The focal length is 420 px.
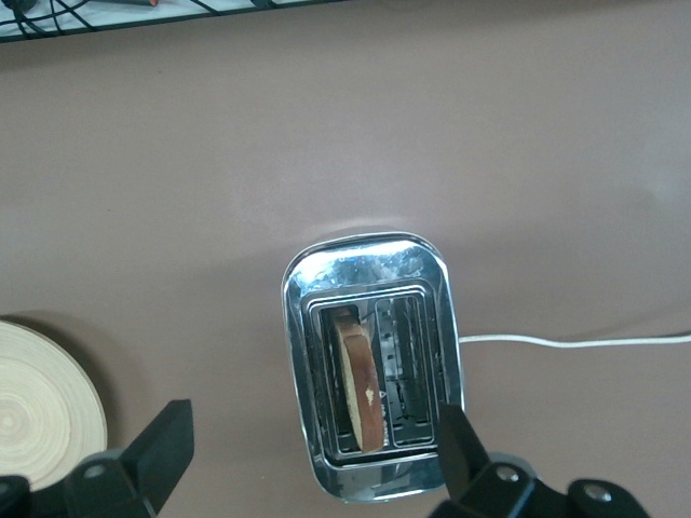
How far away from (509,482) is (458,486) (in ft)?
0.080

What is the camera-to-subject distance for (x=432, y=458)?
0.389m

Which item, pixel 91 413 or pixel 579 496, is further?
pixel 91 413

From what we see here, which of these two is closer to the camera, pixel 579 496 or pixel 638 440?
pixel 579 496

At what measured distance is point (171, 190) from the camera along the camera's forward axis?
54.0cm

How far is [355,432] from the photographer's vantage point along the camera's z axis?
36.7 centimetres

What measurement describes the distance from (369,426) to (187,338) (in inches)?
12.95

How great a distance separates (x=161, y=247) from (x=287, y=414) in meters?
0.282

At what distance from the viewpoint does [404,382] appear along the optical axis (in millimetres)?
391

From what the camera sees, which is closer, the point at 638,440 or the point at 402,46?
the point at 402,46

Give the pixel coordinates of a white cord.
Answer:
(566,344)

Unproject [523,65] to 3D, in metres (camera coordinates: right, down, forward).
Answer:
(0.222, -0.248, 0.526)

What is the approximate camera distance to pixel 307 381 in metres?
0.380

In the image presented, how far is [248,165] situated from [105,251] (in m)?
0.223

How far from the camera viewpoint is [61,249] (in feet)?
1.796

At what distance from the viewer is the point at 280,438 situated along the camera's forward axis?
57.5cm

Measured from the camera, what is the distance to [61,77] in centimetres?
52.5

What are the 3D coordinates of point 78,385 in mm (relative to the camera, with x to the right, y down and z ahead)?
(-349, 162, 535)
